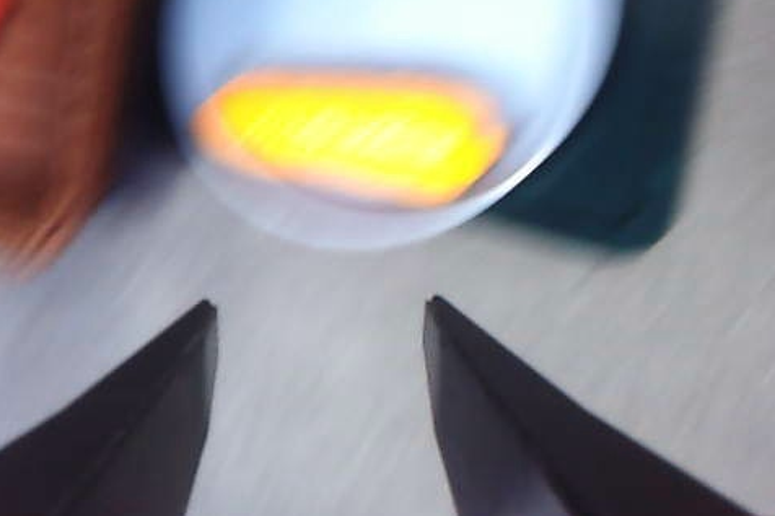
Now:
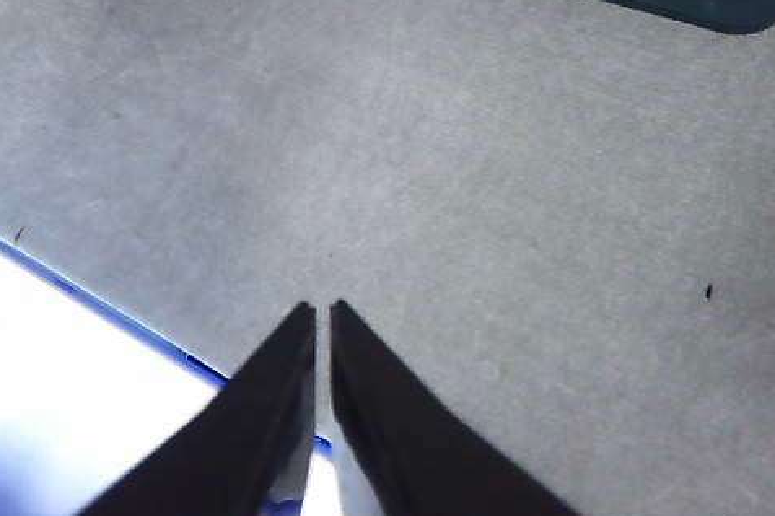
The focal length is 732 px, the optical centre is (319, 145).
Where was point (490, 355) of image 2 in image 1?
out of view
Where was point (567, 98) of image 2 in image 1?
hidden
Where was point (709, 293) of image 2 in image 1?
out of view
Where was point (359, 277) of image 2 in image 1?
out of view
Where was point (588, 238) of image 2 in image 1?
hidden
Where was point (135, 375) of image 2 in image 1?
out of view
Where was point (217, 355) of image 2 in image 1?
out of view
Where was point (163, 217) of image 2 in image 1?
hidden
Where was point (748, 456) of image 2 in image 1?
out of view
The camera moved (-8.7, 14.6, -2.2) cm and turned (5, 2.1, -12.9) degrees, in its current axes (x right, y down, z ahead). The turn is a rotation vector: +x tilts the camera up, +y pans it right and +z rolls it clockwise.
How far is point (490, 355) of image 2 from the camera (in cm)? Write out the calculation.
Match in image 1: out of view, so can't triangulate
Depth ≈ 31.5 cm
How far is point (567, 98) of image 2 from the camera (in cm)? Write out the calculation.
Match in image 1: hidden, so can't triangulate
Depth ≈ 33.6 cm
